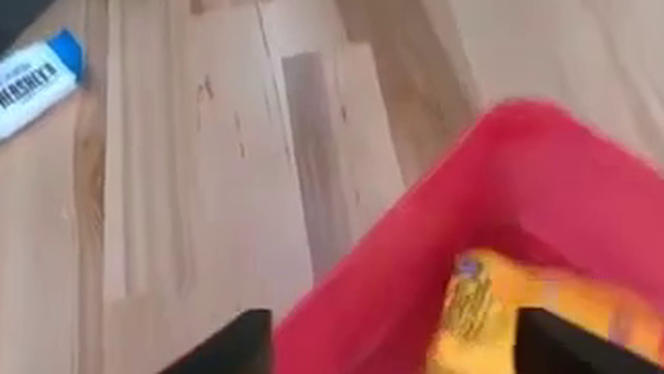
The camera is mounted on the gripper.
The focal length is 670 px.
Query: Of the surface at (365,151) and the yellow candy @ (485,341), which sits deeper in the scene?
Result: the surface at (365,151)
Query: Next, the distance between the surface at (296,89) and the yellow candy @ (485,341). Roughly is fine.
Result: approx. 16 centimetres
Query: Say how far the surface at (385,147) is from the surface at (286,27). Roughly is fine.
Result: approx. 9 centimetres
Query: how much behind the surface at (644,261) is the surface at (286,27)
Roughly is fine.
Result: approx. 11 centimetres
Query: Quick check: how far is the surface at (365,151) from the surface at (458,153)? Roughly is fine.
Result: approx. 9 centimetres
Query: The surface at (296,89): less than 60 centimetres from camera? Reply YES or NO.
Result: YES
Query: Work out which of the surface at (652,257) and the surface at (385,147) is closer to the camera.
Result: the surface at (652,257)
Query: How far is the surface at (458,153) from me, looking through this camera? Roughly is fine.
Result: approx. 22 centimetres
